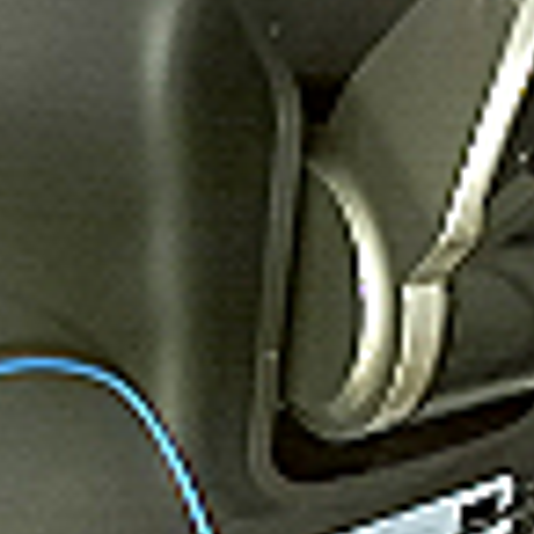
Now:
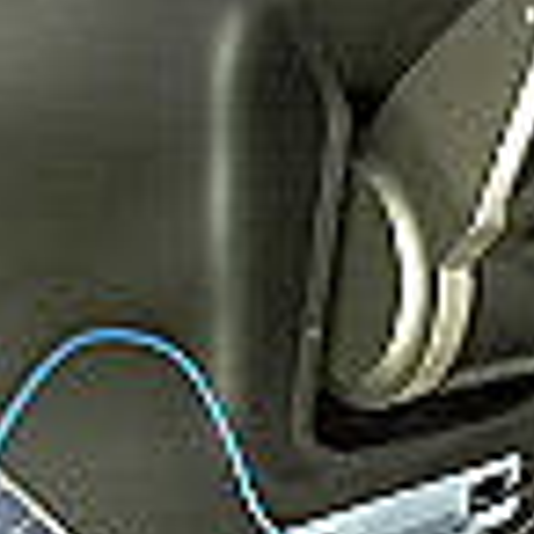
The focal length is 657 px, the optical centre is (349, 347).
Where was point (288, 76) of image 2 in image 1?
[233, 65]
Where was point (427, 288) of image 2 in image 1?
[392, 306]
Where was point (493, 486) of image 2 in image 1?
[486, 508]
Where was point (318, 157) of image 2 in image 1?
[268, 157]
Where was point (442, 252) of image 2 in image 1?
[408, 265]
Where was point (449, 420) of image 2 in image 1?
[431, 444]
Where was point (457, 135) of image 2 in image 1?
[422, 131]
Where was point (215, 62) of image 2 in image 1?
[150, 49]
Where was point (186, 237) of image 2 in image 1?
[122, 250]
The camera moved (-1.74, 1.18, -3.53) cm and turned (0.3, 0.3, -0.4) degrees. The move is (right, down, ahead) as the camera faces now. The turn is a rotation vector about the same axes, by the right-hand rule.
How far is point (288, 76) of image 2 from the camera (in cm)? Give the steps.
Match in image 1: (233, 65)
Lens distortion: small
Corrected for the turn = (233, 65) rotated by (-0.3, -0.3, 0.4) degrees = (232, 68)
Disparity in x = 232 - 288 = -56 px
Pixels from centre = 232 - 349 = -117 px
Depth = (focal length * move right - pixels from centre * move ahead) / disparity = (657 * (-1.74) - (-117) * (-3.53)) / (-56) = (-1143.18 - 413.01) / (-56) = -1556.19 / (-56) = 27.8 cm
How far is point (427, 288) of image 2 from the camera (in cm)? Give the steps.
Match in image 1: (392, 306)
Lens distortion: small
Corrected for the turn = (392, 306) rotated by (-0.3, -0.3, 0.4) degrees = (389, 310)
Disparity in x = 389 - 427 = -38 px
Pixels from centre = 389 - 349 = 40 px
Depth = (focal length * move right - pixels from centre * move ahead) / disparity = (657 * (-1.74) - 40 * (-3.53)) / (-38) = (-1143.18 - (-141.2)) / (-38) = -1001.98 / (-38) = 26.4 cm
